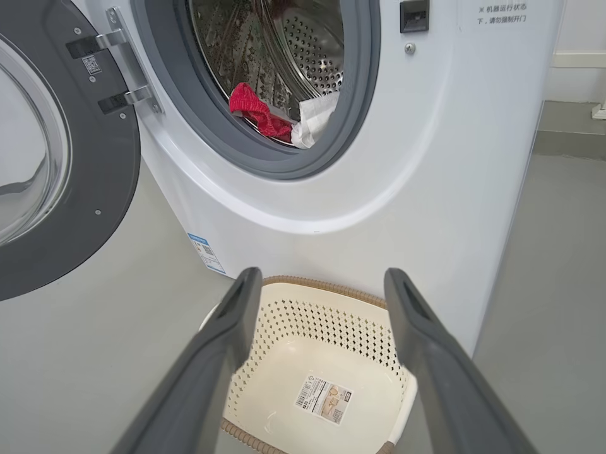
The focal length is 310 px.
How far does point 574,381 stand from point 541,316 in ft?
0.36

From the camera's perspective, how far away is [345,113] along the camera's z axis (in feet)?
0.99

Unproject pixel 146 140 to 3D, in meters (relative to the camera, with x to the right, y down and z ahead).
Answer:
(-0.261, -0.144, 0.519)

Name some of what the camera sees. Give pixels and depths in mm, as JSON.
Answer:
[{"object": "basket", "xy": [319, 328], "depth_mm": 525}]

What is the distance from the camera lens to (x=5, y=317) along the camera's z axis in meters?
0.77

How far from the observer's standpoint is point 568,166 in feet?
2.54

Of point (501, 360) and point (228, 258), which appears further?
point (228, 258)

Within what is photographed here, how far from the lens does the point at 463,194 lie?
10.58 inches

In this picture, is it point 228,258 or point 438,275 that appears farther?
point 228,258

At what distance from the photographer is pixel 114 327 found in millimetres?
676

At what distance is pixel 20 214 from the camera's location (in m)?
0.42

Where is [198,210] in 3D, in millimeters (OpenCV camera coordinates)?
(-192, -29, 572)

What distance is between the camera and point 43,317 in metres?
0.74

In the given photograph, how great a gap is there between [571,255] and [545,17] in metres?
0.57

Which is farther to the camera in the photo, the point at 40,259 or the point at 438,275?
the point at 40,259

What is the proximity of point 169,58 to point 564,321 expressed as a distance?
27.97 inches

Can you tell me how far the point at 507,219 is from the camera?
0.26m

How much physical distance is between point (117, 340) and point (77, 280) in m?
0.30
